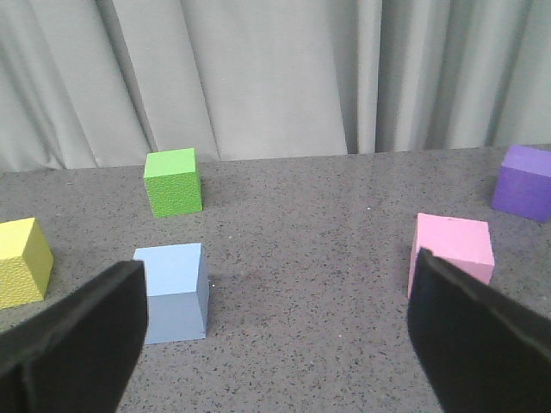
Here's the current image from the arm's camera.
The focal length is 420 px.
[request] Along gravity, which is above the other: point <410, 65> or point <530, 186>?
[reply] point <410, 65>
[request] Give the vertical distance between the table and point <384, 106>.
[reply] 5.6 cm
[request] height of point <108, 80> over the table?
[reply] 13.4 cm
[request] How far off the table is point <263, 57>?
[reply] 15.0 cm
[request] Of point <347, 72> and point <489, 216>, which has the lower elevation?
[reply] point <489, 216>
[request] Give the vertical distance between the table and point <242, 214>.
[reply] 0.0 cm
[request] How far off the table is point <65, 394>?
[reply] 25.0 cm
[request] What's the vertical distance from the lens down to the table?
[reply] 31.6 cm
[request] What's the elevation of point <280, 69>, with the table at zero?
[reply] 13.2 cm
